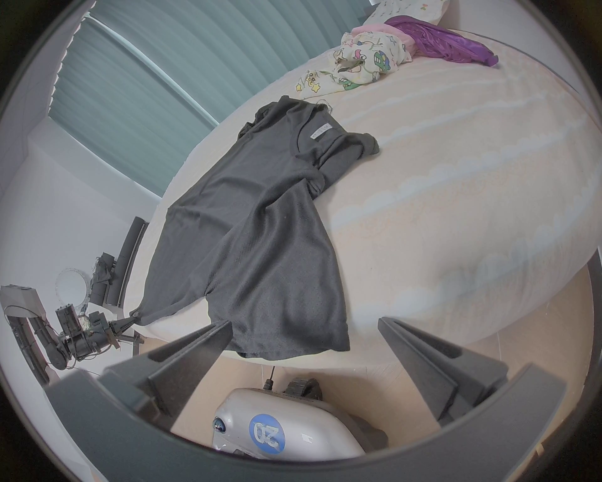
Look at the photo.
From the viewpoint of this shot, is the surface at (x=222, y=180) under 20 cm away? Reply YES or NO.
NO
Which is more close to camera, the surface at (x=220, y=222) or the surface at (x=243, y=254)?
surface at (x=243, y=254)
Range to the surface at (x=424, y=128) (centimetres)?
12.1
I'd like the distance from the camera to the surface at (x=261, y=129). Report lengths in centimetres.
31.9
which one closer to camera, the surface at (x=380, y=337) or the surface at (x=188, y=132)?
surface at (x=380, y=337)
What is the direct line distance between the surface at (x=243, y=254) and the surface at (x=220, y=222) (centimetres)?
9.2
